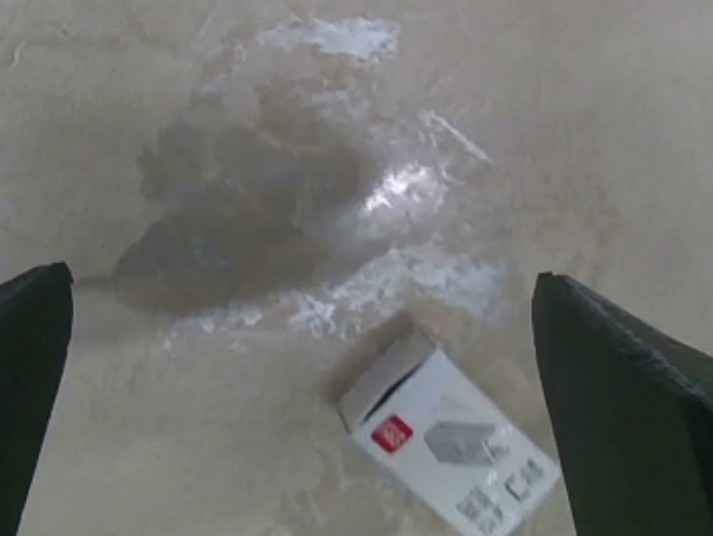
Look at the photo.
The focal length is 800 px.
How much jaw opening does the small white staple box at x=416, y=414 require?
2.9 cm
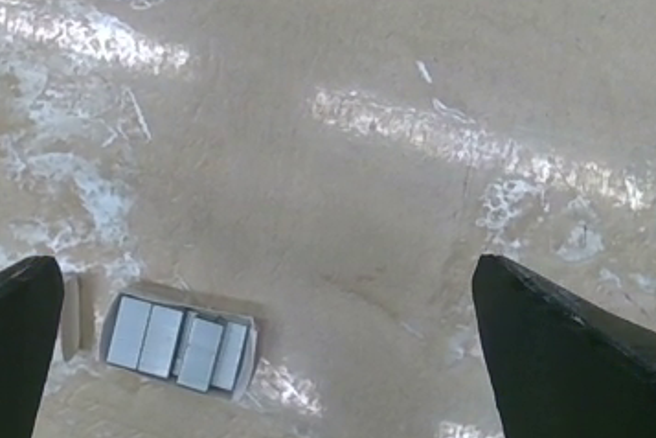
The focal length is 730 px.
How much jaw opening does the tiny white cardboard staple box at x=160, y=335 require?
3.3 cm
